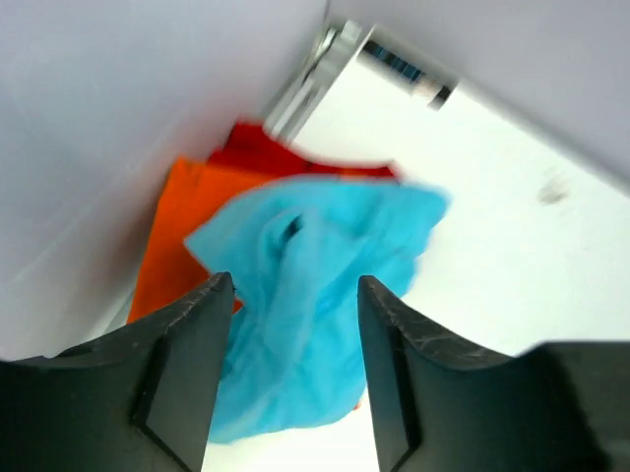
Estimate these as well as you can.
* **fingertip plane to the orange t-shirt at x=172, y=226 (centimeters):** 11.2
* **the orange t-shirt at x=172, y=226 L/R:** left
